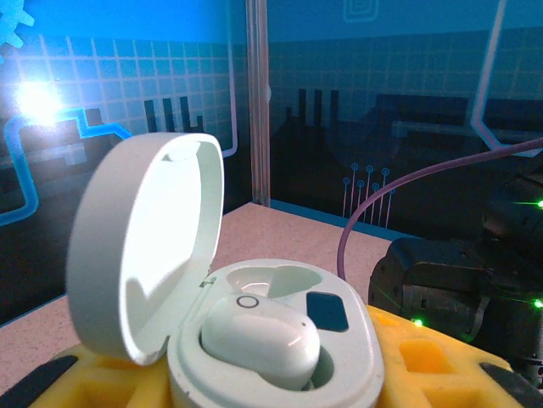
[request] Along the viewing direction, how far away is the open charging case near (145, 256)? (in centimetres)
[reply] 6.7 cm.
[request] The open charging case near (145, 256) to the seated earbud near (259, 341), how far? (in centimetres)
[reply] 2.9 cm.
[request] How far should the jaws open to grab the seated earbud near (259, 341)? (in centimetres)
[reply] 1.3 cm.
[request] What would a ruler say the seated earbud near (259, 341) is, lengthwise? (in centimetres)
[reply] 2.1 cm.
